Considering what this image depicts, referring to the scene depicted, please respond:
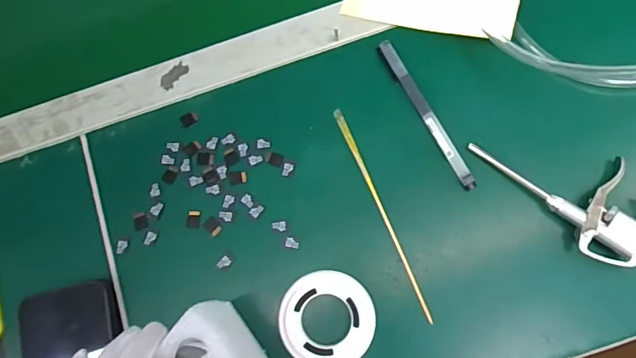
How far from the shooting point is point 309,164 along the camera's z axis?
38.3 centimetres

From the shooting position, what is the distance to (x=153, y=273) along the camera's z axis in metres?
0.38

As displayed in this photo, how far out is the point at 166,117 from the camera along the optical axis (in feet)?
1.34

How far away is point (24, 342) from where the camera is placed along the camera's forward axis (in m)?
0.37

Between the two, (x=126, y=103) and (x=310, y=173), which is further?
(x=126, y=103)

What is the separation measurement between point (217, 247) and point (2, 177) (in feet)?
0.74

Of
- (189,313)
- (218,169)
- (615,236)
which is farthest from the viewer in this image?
(218,169)

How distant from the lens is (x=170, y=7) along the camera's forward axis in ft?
2.91

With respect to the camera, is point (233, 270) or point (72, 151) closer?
point (233, 270)

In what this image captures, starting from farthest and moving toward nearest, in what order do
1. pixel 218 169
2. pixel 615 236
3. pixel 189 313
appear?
pixel 218 169, pixel 615 236, pixel 189 313

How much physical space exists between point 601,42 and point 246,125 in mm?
345

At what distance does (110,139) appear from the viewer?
40.6 cm

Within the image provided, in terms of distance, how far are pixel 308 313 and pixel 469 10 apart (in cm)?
29.3

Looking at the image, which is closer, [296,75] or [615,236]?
[615,236]

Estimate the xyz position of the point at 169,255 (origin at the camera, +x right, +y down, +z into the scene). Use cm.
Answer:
(-12.5, 6.5, 38.1)

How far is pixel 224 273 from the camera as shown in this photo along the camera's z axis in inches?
14.65

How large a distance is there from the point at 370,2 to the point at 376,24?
2.2cm

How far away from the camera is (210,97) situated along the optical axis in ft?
1.35

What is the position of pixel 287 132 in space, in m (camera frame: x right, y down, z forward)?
(-0.026, -0.040, 0.394)

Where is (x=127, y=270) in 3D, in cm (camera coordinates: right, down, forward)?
(-16.4, 7.9, 38.8)

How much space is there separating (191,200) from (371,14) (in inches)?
9.05

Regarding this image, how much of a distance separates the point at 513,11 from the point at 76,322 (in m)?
0.45

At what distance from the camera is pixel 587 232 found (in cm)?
33.7
